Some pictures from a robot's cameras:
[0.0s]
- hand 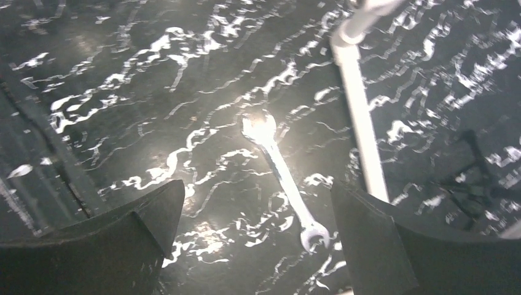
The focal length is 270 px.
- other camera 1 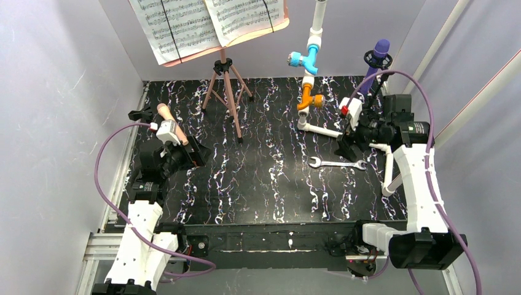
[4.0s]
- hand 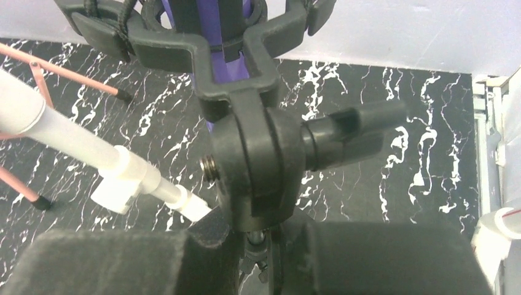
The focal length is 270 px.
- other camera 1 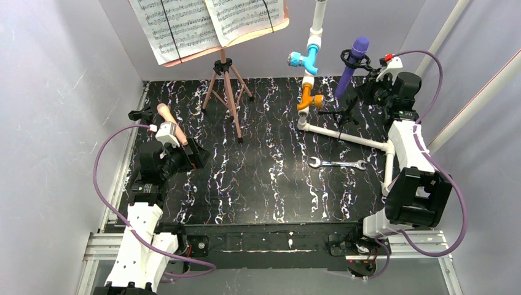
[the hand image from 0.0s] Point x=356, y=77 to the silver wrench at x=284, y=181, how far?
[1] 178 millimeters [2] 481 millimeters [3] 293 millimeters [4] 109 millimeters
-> 1
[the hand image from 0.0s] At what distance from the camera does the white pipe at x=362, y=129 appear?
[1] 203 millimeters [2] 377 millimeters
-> 2
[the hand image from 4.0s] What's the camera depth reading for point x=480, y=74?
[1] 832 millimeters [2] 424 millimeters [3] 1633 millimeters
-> 2
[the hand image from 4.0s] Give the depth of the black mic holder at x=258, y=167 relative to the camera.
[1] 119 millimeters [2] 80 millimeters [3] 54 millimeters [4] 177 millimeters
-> 3
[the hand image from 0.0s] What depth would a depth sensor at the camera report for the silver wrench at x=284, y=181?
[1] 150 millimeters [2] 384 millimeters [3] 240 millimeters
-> 2
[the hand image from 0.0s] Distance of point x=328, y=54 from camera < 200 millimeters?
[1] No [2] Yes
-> 1
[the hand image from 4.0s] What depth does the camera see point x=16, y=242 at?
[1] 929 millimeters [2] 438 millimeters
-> 2
